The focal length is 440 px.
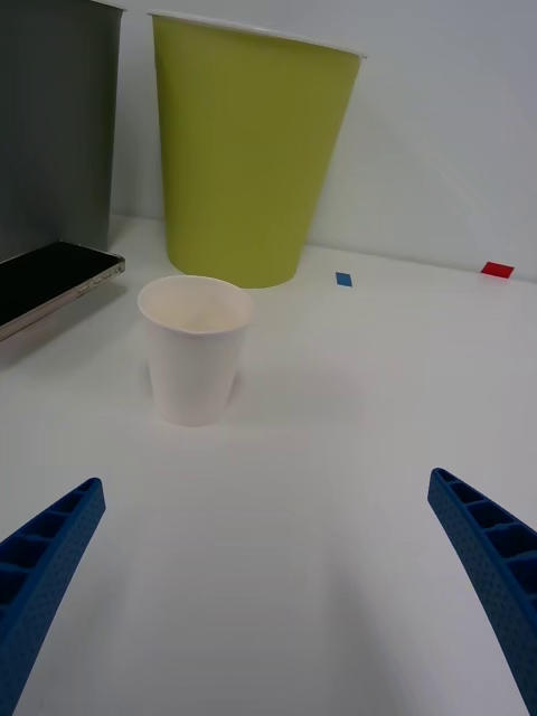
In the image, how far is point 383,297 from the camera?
1.705 feet

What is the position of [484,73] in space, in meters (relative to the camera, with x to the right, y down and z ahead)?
(0.250, -0.328, 0.497)

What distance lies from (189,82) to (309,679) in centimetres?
42.1

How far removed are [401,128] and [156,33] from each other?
0.31m

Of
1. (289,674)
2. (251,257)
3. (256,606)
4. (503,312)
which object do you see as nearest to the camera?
(289,674)

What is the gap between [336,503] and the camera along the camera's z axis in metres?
0.27

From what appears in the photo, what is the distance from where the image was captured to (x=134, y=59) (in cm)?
50.5

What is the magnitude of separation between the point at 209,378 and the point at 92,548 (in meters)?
0.11

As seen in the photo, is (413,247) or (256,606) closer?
(256,606)

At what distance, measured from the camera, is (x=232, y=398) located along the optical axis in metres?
0.33

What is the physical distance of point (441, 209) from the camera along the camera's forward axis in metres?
0.59

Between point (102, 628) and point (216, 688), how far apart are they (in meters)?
0.06

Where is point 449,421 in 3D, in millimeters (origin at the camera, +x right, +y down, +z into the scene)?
(145, 50, 348)

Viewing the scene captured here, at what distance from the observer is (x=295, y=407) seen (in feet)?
1.09

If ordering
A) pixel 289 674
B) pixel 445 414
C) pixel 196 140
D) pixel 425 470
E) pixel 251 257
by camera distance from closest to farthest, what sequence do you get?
pixel 289 674 → pixel 425 470 → pixel 445 414 → pixel 196 140 → pixel 251 257

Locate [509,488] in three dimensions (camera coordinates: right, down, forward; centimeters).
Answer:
(16.7, 8.9, 29.9)

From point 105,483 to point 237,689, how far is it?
12.6 centimetres

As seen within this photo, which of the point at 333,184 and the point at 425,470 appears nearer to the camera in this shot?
the point at 425,470

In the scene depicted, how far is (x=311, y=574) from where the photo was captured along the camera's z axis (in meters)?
0.23

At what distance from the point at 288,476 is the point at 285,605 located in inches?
3.18

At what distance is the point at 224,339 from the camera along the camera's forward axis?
0.26m

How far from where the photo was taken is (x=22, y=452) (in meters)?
0.26

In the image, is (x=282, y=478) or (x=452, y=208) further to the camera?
(x=452, y=208)
